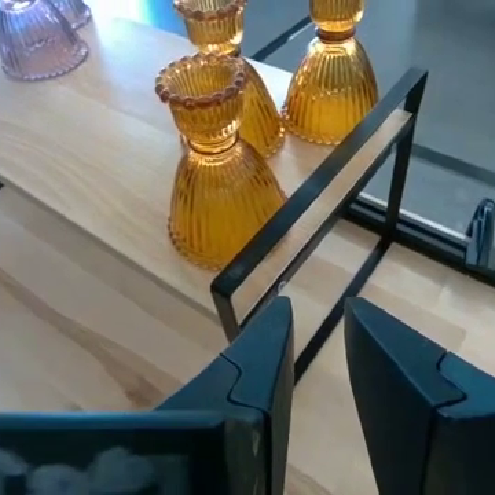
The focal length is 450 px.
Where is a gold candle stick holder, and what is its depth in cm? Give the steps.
Position in the image: (334, 91)
Endpoints: (301, 62), (374, 80)
Size in the image = √((374 - 301)² + (80 - 62)²) = 75 px
Actual size ≈ 4.8 cm
Depth = focal length × actual size / size in the image = 450 × 4.8 / 75 = 28.8 cm
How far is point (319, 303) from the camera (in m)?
0.39
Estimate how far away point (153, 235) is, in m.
0.25
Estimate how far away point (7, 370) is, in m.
0.36
